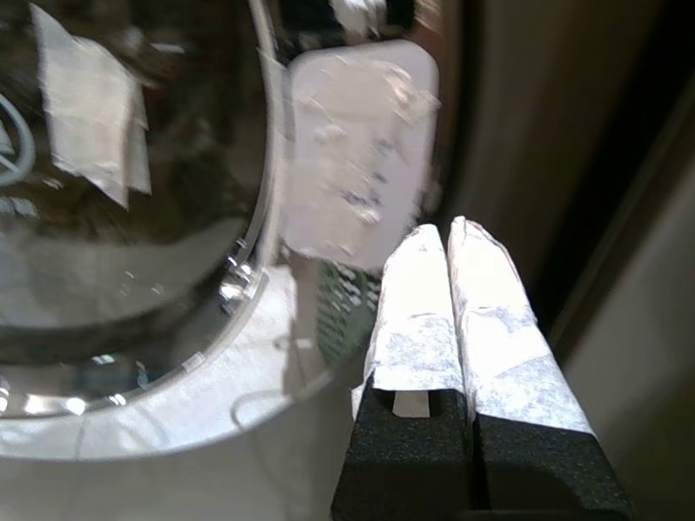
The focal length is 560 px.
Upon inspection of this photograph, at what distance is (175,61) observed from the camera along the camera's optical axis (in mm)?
219

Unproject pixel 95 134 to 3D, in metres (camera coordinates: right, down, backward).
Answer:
(-0.106, -0.053, -0.247)

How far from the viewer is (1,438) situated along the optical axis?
1.337ft

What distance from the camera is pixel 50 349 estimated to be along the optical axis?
35.3cm

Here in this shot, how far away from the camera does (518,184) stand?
0.238 meters

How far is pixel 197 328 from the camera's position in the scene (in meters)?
0.322

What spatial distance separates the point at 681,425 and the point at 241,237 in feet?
0.862

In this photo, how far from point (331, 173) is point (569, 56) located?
10.2 cm

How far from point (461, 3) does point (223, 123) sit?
10.6cm

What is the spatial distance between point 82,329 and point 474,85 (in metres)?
0.262

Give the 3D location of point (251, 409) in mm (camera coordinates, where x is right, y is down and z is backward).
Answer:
(-60, 94, -362)

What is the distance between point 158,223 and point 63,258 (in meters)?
0.063

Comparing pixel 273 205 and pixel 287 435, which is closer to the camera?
pixel 273 205

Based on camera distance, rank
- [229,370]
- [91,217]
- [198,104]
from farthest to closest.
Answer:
[229,370] > [91,217] > [198,104]

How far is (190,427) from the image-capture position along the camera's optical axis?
0.382 m

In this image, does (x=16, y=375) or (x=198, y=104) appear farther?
(x=16, y=375)

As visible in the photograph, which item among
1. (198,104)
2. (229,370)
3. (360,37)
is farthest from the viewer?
(229,370)

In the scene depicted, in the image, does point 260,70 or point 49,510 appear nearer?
point 260,70

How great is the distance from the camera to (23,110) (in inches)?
9.58

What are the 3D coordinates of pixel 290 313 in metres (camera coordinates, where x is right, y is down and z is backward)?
(-0.030, 0.028, -0.301)

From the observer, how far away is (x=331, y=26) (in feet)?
0.632

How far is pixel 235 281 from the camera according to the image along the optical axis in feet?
0.961

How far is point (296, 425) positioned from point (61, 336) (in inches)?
6.06
